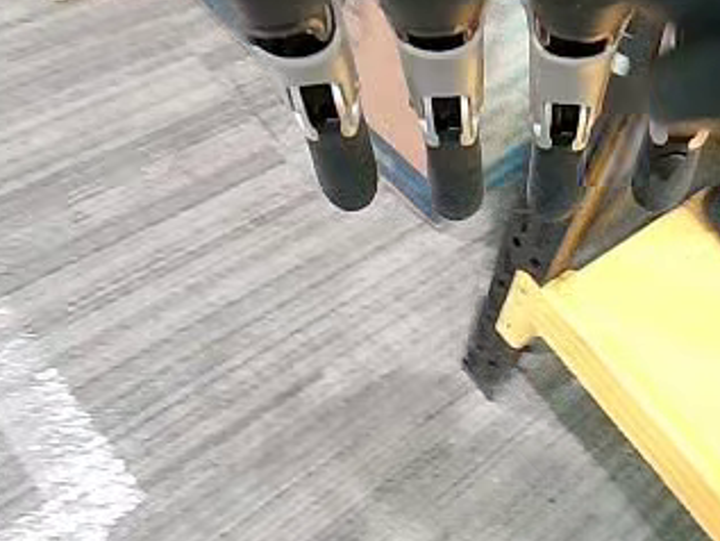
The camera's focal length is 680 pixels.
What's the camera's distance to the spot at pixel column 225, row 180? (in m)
0.74 m
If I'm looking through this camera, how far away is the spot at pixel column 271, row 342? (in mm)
646 mm
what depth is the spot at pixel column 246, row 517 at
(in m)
0.57 m
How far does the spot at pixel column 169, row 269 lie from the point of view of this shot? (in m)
0.69 m
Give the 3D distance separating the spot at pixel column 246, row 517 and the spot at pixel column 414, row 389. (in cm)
17 cm
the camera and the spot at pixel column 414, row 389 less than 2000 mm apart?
yes
